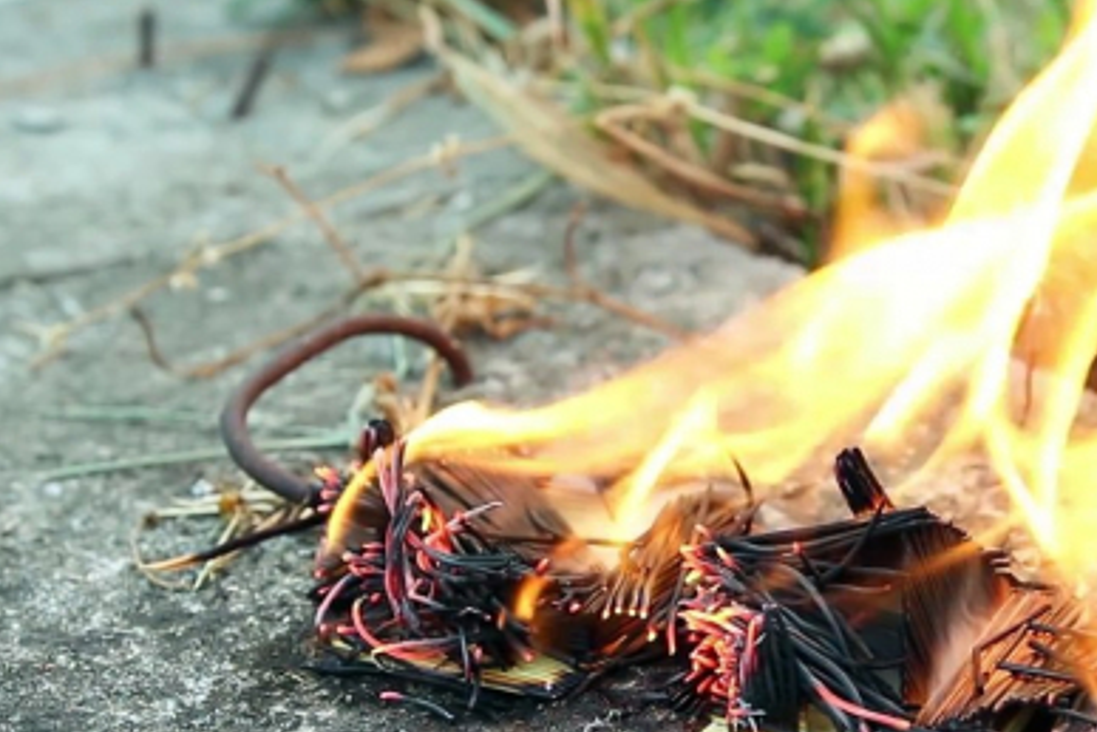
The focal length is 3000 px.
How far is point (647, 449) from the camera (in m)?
0.493
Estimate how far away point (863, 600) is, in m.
0.447
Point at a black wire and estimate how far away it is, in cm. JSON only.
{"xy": [301, 358], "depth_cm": 55.3}
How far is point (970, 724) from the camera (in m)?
0.428
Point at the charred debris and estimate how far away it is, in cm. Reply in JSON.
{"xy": [701, 614], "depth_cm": 43.7}
